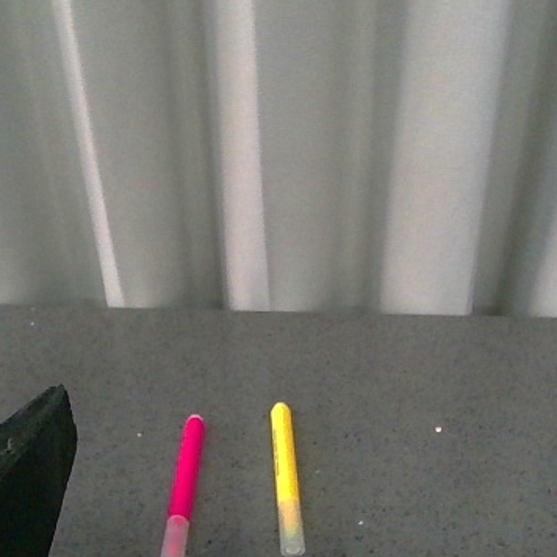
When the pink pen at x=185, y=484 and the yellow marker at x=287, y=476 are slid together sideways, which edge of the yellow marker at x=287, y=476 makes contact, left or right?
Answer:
left
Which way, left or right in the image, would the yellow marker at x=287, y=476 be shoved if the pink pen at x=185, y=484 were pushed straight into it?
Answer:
right
